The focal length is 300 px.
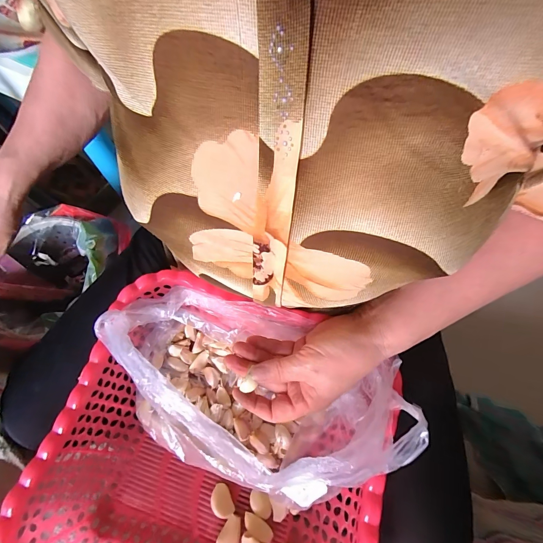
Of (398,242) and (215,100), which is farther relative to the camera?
(398,242)

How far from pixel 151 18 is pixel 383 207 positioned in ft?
0.533

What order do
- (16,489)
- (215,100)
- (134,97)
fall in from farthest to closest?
1. (16,489)
2. (134,97)
3. (215,100)

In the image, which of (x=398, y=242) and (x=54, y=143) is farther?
(x=54, y=143)

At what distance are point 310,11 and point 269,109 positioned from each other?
0.045m

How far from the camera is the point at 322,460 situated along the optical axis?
0.733ft

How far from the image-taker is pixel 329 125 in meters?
0.164

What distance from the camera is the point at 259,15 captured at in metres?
0.135

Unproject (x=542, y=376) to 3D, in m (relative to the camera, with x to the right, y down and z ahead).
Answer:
(1.272, 0.495, 1.511)

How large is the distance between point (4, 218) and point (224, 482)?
41.4 centimetres

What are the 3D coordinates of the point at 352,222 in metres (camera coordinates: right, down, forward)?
(0.051, -0.032, 0.198)

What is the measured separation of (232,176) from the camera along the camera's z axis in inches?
7.73

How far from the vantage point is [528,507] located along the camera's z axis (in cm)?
60.2

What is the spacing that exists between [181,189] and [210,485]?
0.316m

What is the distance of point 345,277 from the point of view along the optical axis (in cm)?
24.2

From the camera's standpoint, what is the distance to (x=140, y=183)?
0.219 m

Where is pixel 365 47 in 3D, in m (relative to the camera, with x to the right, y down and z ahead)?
(0.041, -0.100, 0.139)

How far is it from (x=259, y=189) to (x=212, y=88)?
62 mm

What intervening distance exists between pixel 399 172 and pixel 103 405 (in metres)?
0.353

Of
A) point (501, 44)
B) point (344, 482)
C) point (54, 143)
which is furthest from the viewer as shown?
point (54, 143)

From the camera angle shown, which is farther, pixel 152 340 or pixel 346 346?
pixel 152 340

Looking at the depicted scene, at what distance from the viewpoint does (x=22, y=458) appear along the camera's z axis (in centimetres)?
31.1

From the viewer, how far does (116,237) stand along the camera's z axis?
2.020 feet
